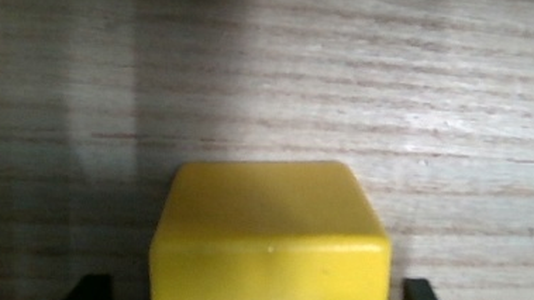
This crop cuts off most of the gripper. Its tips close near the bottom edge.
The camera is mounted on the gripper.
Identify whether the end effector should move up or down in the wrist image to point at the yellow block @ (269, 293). Up.
